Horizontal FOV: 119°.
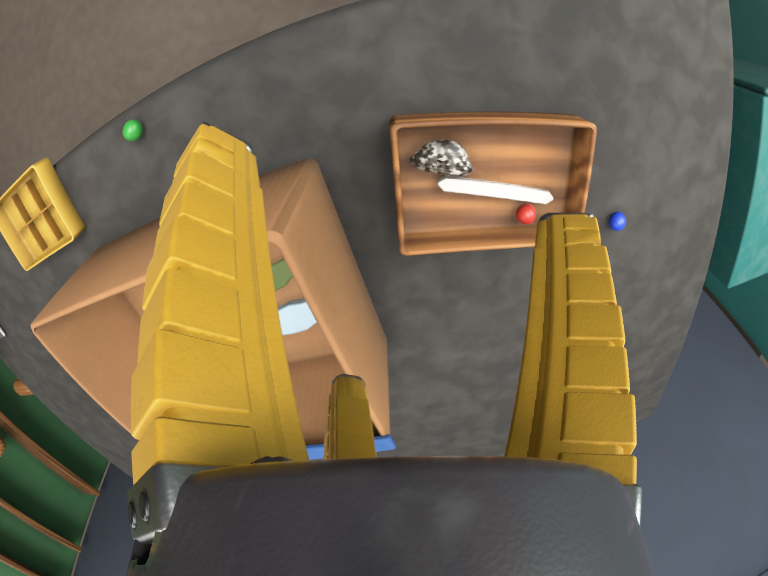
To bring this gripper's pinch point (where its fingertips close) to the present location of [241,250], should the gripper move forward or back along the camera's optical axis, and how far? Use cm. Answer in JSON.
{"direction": "back", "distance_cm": 6.4}

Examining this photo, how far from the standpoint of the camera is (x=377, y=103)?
0.358m

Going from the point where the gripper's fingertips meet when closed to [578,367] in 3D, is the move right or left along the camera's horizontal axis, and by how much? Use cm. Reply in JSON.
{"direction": "right", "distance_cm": 4.2}

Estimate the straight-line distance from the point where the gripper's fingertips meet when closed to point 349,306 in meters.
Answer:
0.254

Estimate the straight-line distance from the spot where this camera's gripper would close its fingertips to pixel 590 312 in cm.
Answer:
7.7

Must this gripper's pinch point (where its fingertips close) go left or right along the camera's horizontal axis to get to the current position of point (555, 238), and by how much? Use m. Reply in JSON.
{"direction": "right", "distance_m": 0.055}

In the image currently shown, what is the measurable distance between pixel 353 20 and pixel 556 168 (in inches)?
11.12

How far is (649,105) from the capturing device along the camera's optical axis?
341 mm

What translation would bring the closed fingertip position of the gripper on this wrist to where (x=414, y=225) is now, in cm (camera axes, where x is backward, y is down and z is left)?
(-30.5, -6.8, -3.8)

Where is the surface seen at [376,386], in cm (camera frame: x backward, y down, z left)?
(-41.6, 11.3, 0.9)

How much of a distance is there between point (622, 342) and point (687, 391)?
5.178ft

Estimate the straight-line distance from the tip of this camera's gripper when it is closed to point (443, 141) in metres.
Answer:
0.273

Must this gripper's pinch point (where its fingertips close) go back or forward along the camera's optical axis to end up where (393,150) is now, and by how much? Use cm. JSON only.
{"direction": "forward", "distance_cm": 20.7}

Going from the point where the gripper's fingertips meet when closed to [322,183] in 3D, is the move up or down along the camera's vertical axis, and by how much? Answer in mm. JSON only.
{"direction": "up", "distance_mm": 108}

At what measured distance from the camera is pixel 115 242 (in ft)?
1.363

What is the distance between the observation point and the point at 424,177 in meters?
0.404

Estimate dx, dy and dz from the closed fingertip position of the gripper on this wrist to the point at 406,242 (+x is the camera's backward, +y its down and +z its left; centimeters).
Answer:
(-29.3, -4.6, -2.7)

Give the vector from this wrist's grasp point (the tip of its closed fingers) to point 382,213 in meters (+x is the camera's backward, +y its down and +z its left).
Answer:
(-0.301, -0.082, 0.000)

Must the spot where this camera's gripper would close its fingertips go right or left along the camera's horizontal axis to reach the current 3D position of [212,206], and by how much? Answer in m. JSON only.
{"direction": "left", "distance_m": 0.035}

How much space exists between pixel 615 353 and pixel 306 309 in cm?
45.4
